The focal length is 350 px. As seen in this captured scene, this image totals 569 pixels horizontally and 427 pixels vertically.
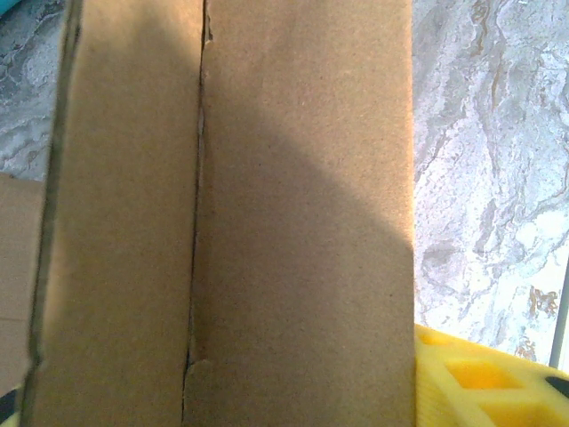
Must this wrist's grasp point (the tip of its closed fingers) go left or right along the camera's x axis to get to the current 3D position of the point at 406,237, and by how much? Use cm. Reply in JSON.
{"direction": "right", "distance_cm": 2.3}

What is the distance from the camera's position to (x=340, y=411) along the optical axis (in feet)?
0.224

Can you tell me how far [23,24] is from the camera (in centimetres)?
27.5

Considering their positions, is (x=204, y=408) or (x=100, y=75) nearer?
(x=100, y=75)

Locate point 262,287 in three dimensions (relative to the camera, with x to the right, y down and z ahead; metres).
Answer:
(-0.005, 0.015, 0.071)

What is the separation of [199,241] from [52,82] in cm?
27.4

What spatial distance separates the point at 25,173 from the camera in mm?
260

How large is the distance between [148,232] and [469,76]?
25.3cm

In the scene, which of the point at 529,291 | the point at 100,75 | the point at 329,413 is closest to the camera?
the point at 100,75

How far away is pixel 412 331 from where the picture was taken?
0.070m

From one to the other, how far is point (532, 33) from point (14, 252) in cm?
38.9

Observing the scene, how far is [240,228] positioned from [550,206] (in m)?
0.235

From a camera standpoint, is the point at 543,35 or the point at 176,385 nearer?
the point at 176,385

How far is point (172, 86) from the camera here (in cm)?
6.5

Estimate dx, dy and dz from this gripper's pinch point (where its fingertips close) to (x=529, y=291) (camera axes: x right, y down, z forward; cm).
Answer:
(15.1, 1.4, 12.6)

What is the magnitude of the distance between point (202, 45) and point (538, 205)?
0.236 meters

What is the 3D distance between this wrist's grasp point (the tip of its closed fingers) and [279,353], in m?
0.024

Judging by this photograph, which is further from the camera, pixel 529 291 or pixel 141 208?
pixel 529 291

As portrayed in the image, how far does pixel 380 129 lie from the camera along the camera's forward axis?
72 mm

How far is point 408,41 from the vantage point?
74mm

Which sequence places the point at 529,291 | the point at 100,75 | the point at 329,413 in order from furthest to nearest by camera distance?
the point at 529,291 > the point at 329,413 > the point at 100,75

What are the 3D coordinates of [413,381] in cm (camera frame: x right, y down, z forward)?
(2.6, 3.4, 7.1)

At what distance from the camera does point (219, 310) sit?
0.072 metres

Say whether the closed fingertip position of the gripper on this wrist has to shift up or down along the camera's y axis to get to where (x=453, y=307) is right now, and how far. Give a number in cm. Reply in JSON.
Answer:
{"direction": "down", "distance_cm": 2.5}

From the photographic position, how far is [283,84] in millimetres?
73

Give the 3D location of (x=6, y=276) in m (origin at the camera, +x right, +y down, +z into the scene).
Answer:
(-0.195, 0.043, 0.238)

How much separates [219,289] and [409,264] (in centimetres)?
3.9
